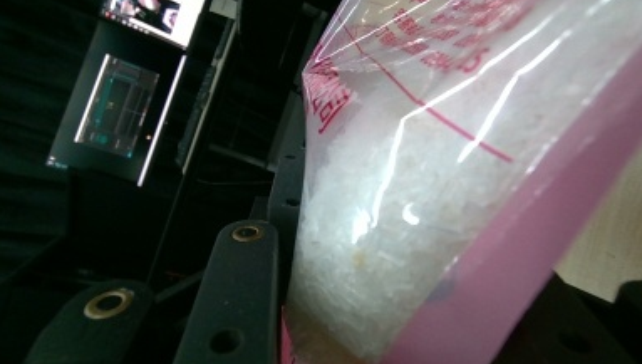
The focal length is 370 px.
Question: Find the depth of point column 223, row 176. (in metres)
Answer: I'd say 1.79 m.

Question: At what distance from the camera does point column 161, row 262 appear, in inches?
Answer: Close to 43 in.

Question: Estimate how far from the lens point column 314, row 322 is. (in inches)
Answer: It's 3 in away.

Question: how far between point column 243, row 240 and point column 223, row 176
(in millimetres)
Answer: Roughly 1772 mm in a straight line.

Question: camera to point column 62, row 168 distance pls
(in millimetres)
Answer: I'd estimate 1418 mm.

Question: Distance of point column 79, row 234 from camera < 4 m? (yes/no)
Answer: yes

